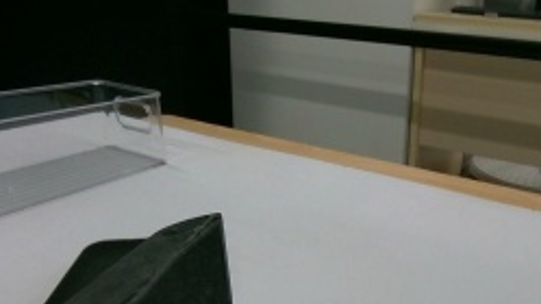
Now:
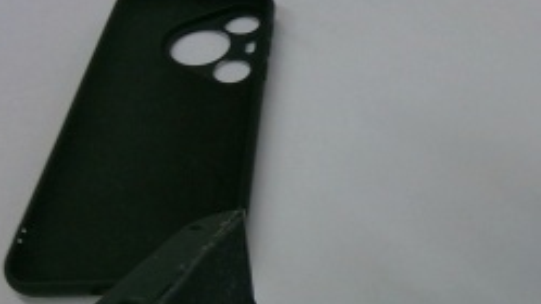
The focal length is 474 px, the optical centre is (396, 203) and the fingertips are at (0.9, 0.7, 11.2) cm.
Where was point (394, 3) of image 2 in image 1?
[303, 240]
